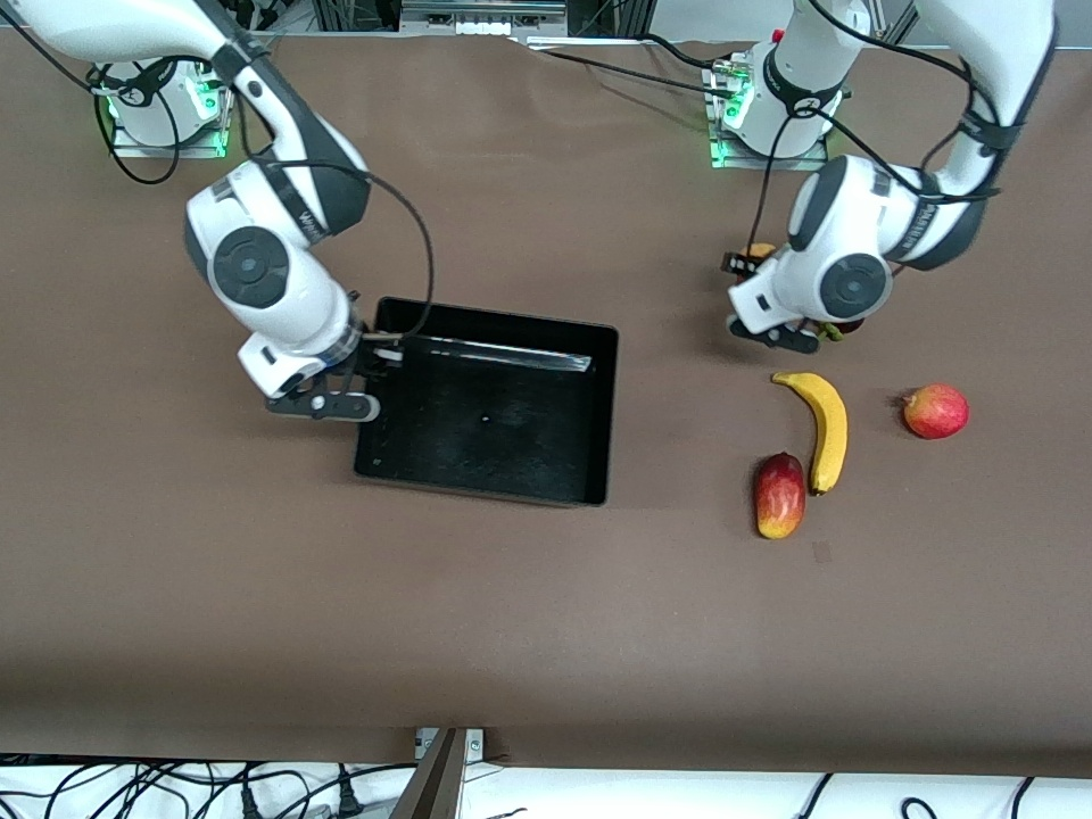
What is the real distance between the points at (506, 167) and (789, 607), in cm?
80.5
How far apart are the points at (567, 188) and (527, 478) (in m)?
0.517
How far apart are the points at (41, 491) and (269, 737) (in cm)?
48.2
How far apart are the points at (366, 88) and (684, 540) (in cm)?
92.0
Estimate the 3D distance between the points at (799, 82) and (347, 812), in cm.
120.6
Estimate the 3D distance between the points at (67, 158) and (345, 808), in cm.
111.3
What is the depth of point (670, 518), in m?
1.064
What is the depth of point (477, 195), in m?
1.226
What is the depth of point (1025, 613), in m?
1.023
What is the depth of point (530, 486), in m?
1.029
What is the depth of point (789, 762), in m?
0.959
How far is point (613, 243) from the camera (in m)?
1.206
